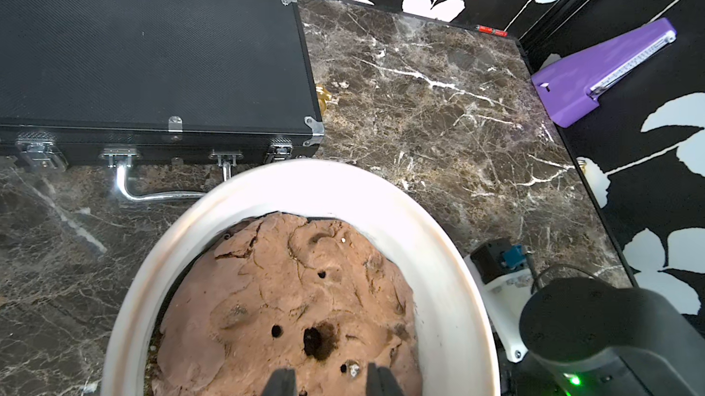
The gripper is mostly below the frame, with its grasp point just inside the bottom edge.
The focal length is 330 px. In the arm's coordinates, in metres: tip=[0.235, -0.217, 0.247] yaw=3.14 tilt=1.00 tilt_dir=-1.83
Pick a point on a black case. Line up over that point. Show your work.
Black case: pixel (149, 60)
Spot straight below the gripper: (259, 379)
Offset right in the picture ≈ -0.119 m
Offset up in the picture ≈ 0.255 m
Picture right, in the arm's axes = (cos(yaw), sin(yaw)) = (cos(3.14), sin(3.14)) = (-1.000, 0.002)
Picture up, in the arm's axes = (-sin(yaw), cos(yaw)) = (-0.002, -1.000)
Move = offset right × picture right + offset up × picture up = -0.119 × (-1.000, 0.002) + 0.255 × (-0.002, -1.000) = (0.118, -0.255) m
Target = tip + move = (0.235, -0.217) + (0.118, -0.255) = (0.353, -0.472) m
Length of the move = √(0.118² + (-0.255)²) = 0.281 m
Already lined up (within 0.02 m)? 0.281 ≥ 0.02, so no
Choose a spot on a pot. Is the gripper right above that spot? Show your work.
Pot: pixel (308, 187)
Spot straight below the gripper: (259, 379)
Offset right in the picture ≈ 0.017 m
Offset up in the picture ≈ 0.108 m
Picture right, in the arm's axes = (cos(yaw), sin(yaw)) = (cos(3.14), sin(3.14)) = (-1.000, 0.002)
Picture up, in the arm's axes = (-sin(yaw), cos(yaw)) = (-0.002, -1.000)
Move = offset right × picture right + offset up × picture up = 0.017 × (-1.000, 0.002) + 0.108 × (-0.002, -1.000) = (-0.017, -0.108) m
Target = tip + move = (0.235, -0.217) + (-0.017, -0.108) = (0.218, -0.325) m
Length of the move = √((-0.017)² + (-0.108)²) = 0.109 m
Lined up (within 0.02 m)? 0.109 ≥ 0.02, so no
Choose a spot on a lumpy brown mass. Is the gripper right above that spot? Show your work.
Lumpy brown mass: pixel (292, 296)
Spot straight below the gripper: (259, 379)
Offset right in the picture ≈ 0.017 m
Offset up in the picture ≈ 0.046 m
Picture right, in the arm's axes = (cos(yaw), sin(yaw)) = (cos(3.14), sin(3.14)) = (-1.000, 0.002)
Picture up, in the arm's axes = (-sin(yaw), cos(yaw)) = (-0.002, -1.000)
Move = offset right × picture right + offset up × picture up = 0.017 × (-1.000, 0.002) + 0.046 × (-0.002, -1.000) = (-0.017, -0.046) m
Target = tip + move = (0.235, -0.217) + (-0.017, -0.046) = (0.218, -0.263) m
Length of the move = √((-0.017)² + (-0.046)²) = 0.049 m
Lined up (within 0.02 m)? 0.049 ≥ 0.02, so no
